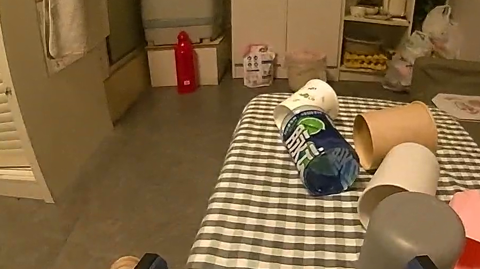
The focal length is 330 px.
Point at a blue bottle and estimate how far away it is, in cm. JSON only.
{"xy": [325, 159], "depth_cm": 34.4}
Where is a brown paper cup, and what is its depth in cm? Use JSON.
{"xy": [379, 130], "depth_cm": 37.6}
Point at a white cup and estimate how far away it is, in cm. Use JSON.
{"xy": [409, 168], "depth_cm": 30.5}
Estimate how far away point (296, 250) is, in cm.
30.3
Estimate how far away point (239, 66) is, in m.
2.078
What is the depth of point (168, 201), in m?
1.108
